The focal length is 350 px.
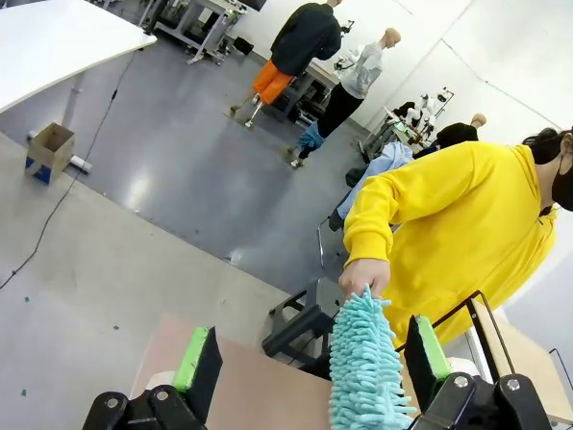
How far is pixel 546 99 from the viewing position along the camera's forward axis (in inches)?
125.11

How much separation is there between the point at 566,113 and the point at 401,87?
321.3 cm

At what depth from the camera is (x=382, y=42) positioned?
287.7cm

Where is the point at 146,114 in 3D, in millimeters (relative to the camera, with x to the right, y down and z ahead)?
(-1158, -835, 2654)

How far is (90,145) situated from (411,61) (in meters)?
5.204

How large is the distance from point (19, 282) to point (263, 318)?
1.294 m

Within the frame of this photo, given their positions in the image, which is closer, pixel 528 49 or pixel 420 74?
pixel 528 49

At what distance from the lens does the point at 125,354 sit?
1.280 metres

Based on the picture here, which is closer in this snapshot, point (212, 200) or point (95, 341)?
point (95, 341)

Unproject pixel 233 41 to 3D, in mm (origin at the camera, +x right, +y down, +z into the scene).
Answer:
(-902, -2949, 5388)

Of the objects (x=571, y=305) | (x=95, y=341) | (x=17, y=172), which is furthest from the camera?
(x=571, y=305)

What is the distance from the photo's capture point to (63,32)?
106.0cm

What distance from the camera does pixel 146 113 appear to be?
2.668 meters

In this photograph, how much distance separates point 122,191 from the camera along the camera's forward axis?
76.30 inches

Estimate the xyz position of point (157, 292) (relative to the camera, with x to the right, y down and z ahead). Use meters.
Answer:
(-0.638, 0.382, 1.609)

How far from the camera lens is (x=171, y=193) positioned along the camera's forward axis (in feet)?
7.194

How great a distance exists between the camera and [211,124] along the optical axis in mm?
3187

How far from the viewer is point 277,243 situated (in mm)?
2467

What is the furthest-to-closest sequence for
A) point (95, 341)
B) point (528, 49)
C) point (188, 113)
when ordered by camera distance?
point (528, 49), point (188, 113), point (95, 341)

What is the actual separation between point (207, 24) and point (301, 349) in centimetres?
494.9

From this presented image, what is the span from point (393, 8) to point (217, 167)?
13.842 ft

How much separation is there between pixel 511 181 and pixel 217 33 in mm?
4530

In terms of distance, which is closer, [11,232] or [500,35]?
[11,232]
